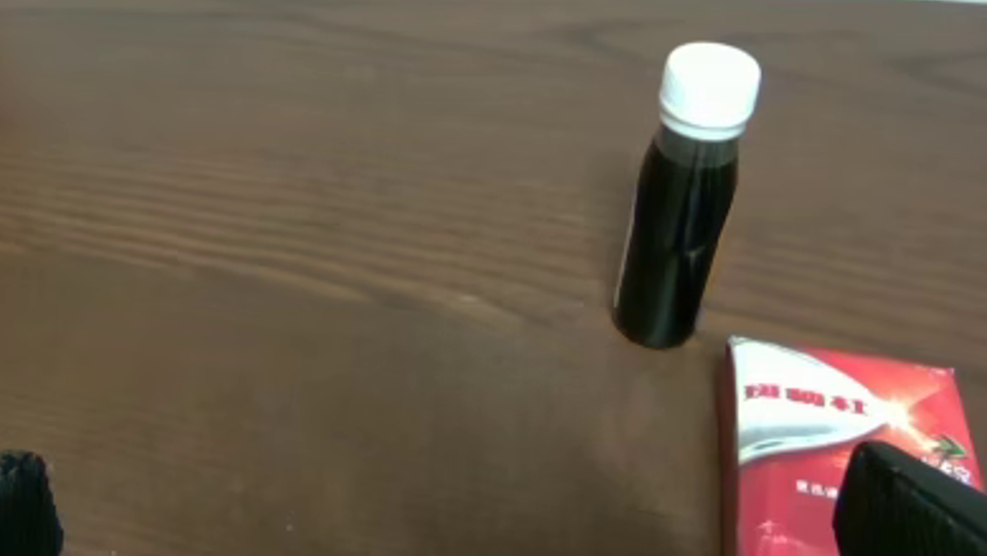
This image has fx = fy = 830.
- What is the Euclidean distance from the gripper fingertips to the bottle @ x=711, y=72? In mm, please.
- 194 mm
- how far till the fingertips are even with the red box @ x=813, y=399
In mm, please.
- 133 mm
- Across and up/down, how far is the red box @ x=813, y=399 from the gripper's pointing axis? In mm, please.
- right: 121 mm; down: 98 mm
